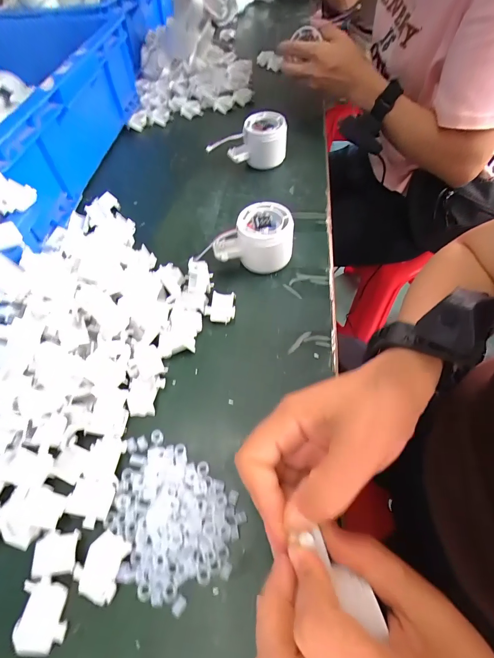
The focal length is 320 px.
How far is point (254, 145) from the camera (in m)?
0.423
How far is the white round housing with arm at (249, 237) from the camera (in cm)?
34.6
